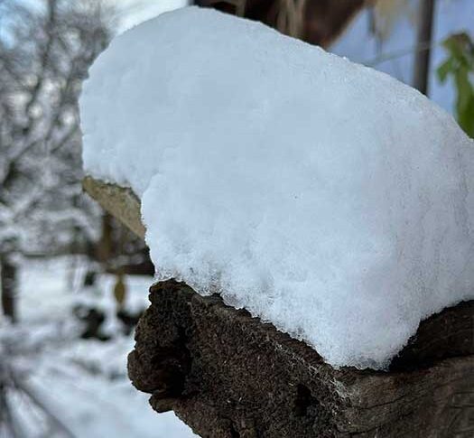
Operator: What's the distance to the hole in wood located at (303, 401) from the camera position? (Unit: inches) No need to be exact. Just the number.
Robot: 19
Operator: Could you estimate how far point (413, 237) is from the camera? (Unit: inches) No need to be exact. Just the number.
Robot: 19
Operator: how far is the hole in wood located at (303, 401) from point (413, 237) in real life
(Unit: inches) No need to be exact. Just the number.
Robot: 4
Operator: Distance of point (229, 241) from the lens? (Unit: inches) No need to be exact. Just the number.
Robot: 21
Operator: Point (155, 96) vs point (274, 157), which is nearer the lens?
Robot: point (274, 157)
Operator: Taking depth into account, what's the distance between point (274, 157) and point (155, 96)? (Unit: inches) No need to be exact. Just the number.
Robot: 7
